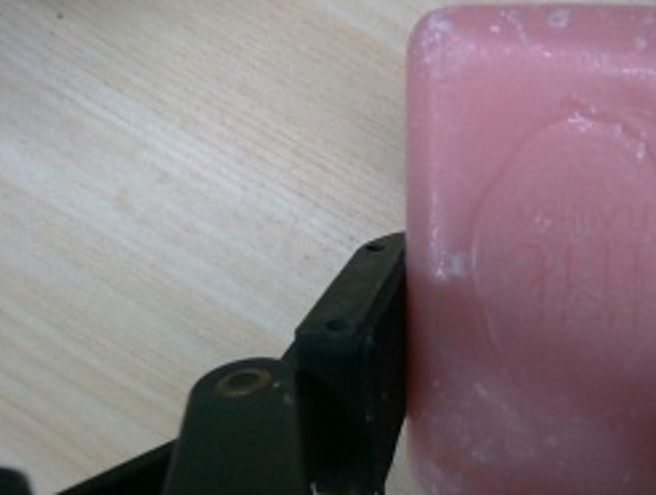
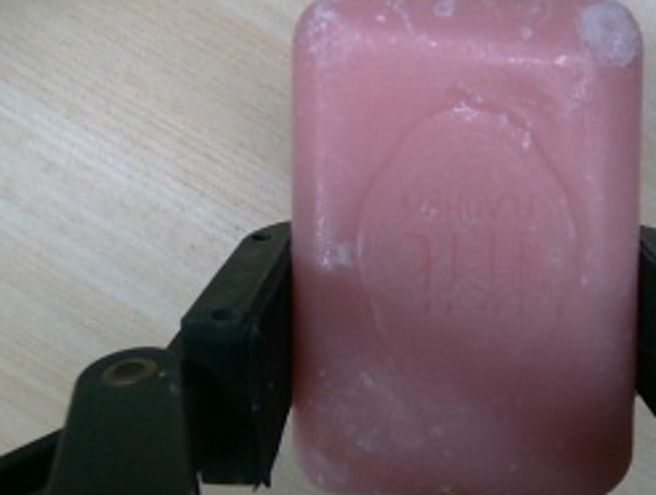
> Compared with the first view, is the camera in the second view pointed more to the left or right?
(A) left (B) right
(B)
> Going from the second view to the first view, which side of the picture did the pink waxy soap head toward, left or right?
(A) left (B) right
(B)
